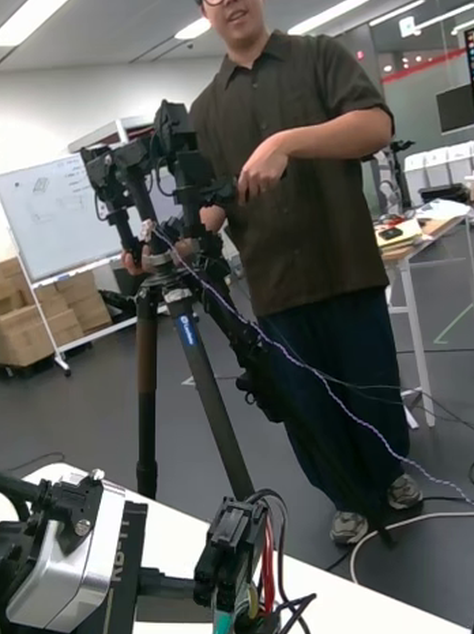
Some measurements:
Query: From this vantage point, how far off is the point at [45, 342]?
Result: about 4.55 m
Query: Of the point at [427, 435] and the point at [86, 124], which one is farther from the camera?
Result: the point at [86, 124]
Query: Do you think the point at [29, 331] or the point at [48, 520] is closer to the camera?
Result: the point at [48, 520]
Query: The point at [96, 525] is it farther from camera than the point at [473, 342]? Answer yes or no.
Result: no
